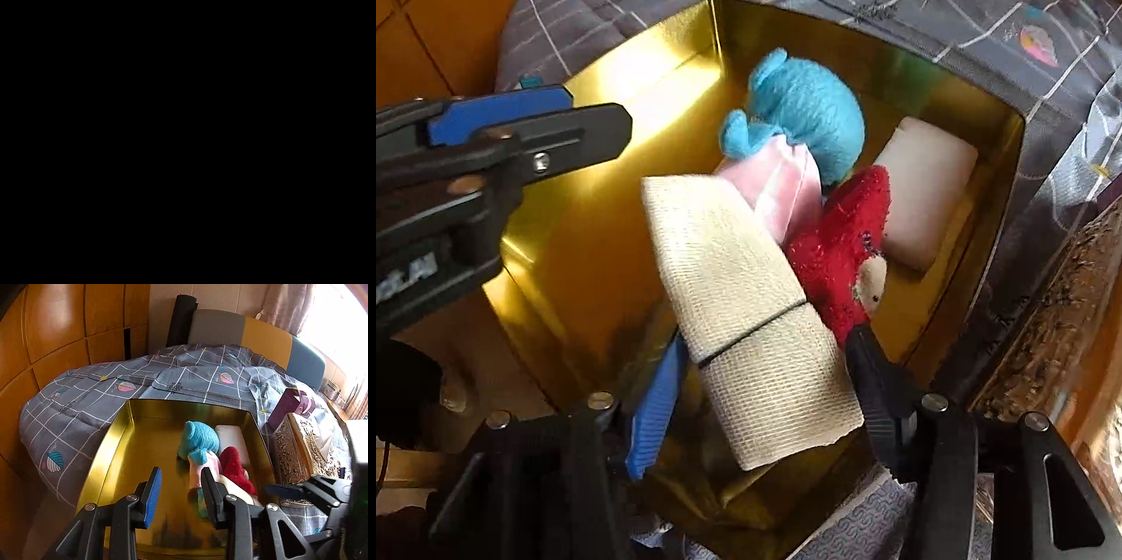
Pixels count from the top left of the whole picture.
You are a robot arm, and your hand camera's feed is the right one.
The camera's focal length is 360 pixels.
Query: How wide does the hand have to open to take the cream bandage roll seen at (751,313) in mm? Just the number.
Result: 42
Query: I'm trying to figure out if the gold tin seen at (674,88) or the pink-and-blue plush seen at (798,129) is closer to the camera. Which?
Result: pink-and-blue plush
